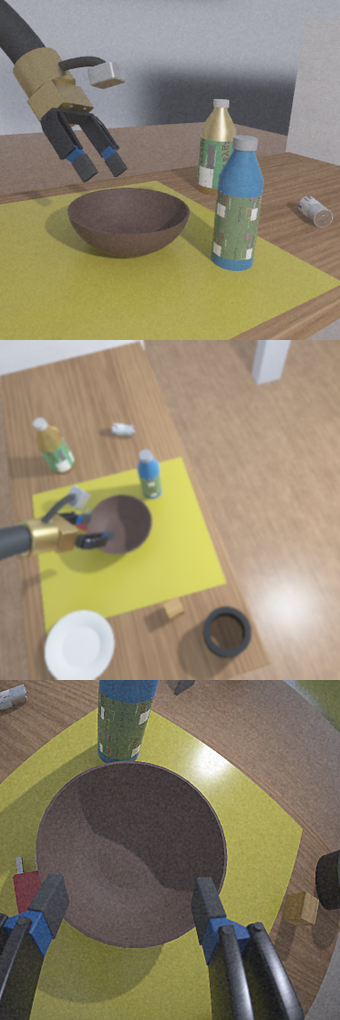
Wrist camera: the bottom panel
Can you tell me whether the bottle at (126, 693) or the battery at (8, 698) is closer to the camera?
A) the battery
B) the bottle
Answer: B)
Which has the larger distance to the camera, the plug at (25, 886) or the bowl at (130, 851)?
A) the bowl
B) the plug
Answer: A)
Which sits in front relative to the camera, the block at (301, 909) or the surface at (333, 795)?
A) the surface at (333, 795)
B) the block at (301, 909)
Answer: B)
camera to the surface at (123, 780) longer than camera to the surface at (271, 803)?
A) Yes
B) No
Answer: B)
